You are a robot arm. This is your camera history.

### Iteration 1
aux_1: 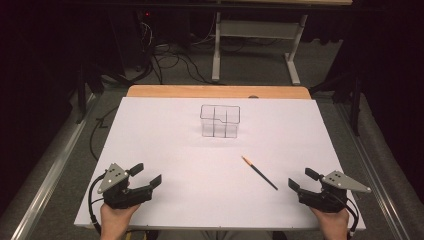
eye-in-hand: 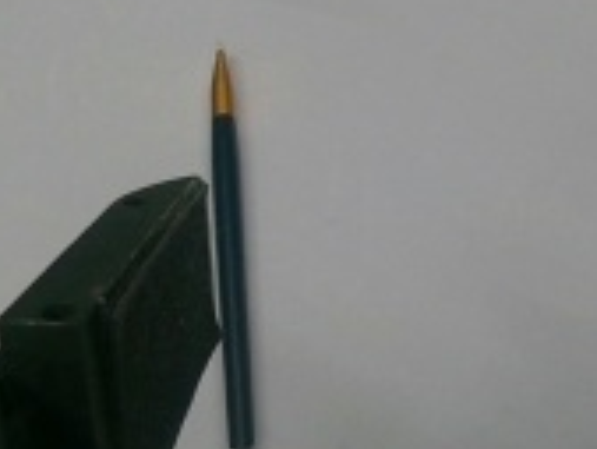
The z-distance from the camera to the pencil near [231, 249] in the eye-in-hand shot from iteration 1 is 20 cm.

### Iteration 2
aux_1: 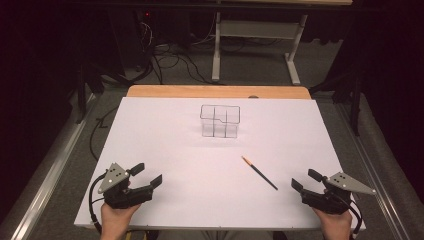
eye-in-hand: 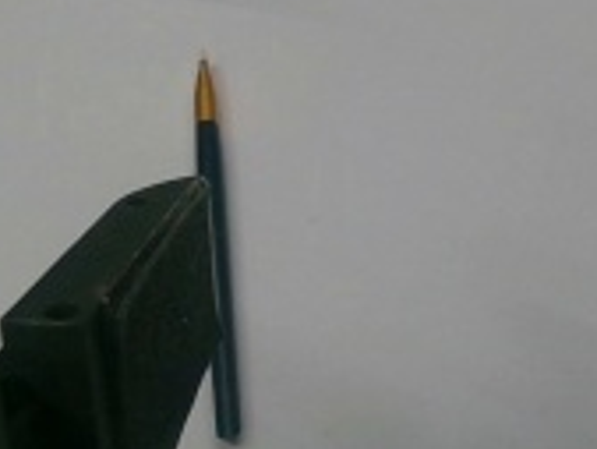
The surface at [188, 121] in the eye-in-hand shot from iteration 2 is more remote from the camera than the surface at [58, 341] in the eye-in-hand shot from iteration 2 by 18 cm.
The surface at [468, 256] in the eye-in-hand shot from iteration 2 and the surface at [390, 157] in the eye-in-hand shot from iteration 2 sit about 5 cm from each other.
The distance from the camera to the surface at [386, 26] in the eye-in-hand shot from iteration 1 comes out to 27 cm.
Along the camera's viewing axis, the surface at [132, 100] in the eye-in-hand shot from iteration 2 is 27 cm out.
